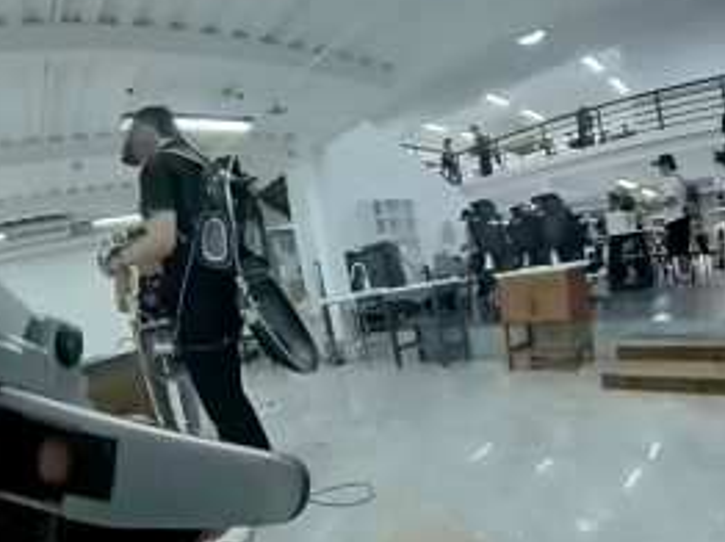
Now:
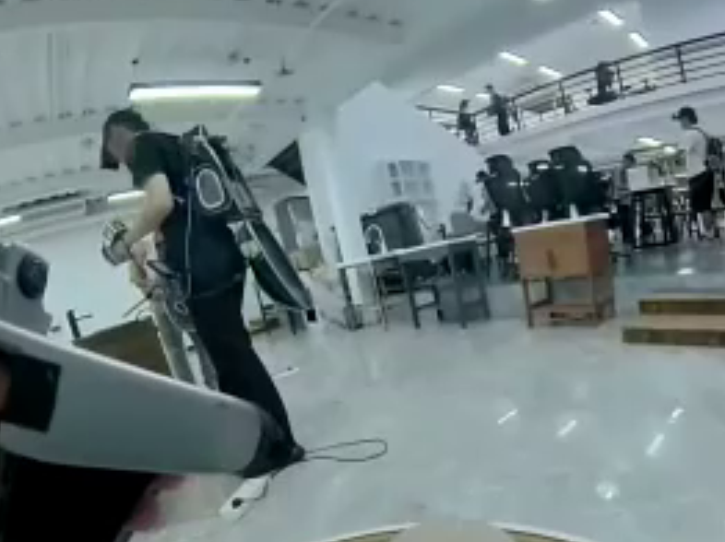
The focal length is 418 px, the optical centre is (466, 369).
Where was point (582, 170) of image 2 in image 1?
[563, 216]
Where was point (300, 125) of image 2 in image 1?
[288, 161]
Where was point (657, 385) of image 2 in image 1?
[634, 431]
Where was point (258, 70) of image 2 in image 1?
[251, 107]
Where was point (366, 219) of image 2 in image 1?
[351, 257]
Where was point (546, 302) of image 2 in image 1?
[526, 346]
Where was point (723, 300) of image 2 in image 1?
[698, 346]
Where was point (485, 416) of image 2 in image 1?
[468, 460]
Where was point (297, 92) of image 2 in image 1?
[287, 129]
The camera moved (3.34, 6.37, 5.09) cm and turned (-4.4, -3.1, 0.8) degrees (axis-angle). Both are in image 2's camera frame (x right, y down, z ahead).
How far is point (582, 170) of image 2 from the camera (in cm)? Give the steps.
In image 1: (563, 216)
Lens distortion: too large to triangulate
Estimated depth ≈ 335.9 cm
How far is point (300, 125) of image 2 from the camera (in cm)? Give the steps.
In image 1: (288, 161)
Lens distortion: too large to triangulate
Estimated depth ≈ 433.4 cm
